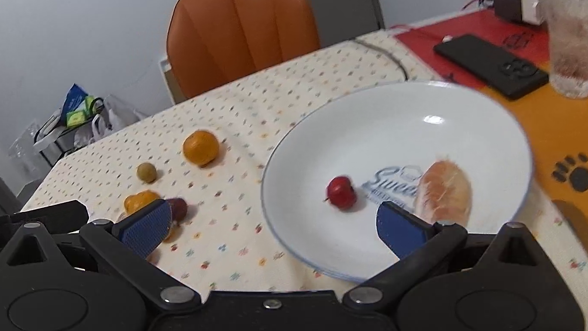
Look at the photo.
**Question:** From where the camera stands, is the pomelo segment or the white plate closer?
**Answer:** the pomelo segment

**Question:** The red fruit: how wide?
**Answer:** 2.7 centimetres

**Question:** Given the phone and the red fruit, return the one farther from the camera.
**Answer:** the phone

